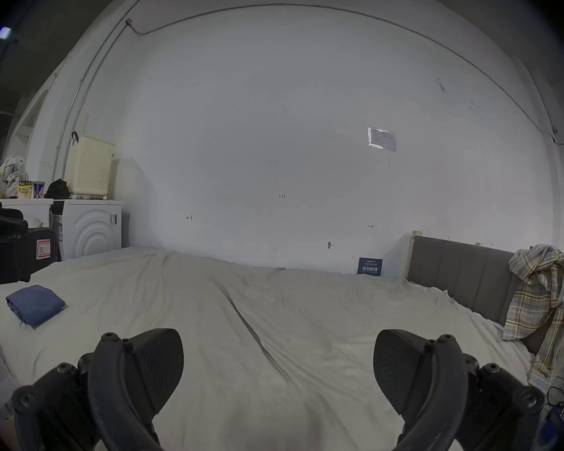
Tell me how far into the scene pixel (294, 276) sits, measured from the camera. Roughly is fine. Reply in plain English.
Pixel (294, 276) sits 1.0 m from the camera.

0.94 m — is pixel (357, 186) closer than that to the camera? (yes/no)
no

Determine whether pixel (154, 172) or pixel (339, 321) is closer to the camera. Reply in plain English.
Of the two, pixel (154, 172) and pixel (339, 321), the one nearest the camera is pixel (339, 321).

So how far away from us is pixel (268, 107) in this picture? Roughly is fine. Reply in plain English.
The range from the camera to pixel (268, 107) is 1.2 m.

How far off is pixel (283, 84) from whoever took this picture? Roughly is fine. Reply in plain English.
The distance between the lens and pixel (283, 84) is 1.2 m.

Is pixel (200, 238) less than 0.5 m from the camera? (yes/no)
no

